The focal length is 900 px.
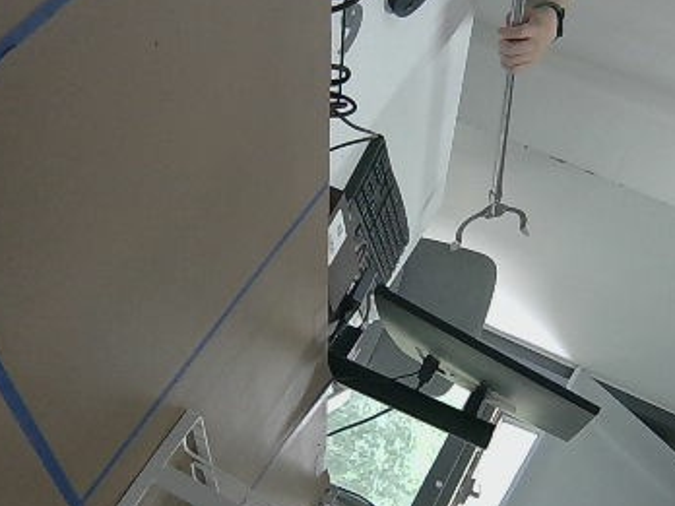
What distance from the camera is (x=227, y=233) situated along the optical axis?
2.457 ft

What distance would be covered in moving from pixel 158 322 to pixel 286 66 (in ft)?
0.74

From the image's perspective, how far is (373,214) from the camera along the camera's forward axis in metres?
1.43

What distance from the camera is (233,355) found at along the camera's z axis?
87.8cm

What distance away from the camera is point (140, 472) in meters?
0.79

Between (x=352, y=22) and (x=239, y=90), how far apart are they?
441 millimetres

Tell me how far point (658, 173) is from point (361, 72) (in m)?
1.50

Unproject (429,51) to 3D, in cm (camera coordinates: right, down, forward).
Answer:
(14.4, -31.3, 141.0)

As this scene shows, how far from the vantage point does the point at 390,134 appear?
1.41 m

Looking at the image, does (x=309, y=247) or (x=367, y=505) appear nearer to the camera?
(x=309, y=247)

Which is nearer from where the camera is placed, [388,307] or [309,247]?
[309,247]

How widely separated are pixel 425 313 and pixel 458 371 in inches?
8.33

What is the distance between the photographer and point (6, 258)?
1.646 ft

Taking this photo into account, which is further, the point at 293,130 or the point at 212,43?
the point at 293,130

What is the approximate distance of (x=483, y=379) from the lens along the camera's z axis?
123.9 centimetres

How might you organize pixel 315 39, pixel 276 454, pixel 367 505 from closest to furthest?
pixel 315 39
pixel 276 454
pixel 367 505

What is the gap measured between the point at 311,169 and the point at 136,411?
28.2 centimetres

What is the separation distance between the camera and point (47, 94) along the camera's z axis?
1.564 ft

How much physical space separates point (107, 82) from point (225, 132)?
0.16 metres

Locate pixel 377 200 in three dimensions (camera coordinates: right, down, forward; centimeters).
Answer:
(6.3, -8.2, 141.6)

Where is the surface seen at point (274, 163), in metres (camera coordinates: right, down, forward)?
(-0.054, -0.076, 0.778)

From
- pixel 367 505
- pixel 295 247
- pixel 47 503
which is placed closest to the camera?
pixel 47 503

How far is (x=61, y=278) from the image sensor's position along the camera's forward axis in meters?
0.56
